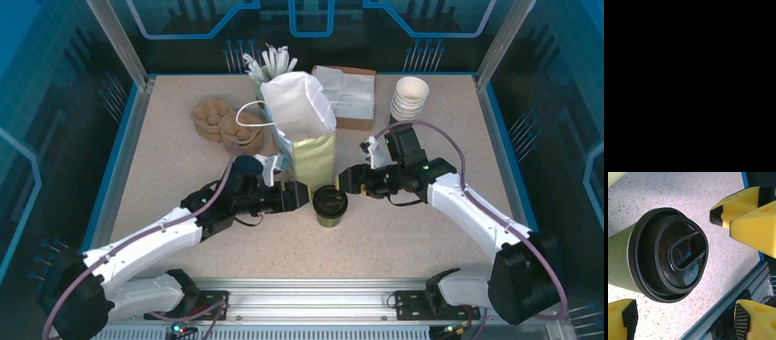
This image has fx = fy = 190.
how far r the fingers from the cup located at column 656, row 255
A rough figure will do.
approximately 61 mm
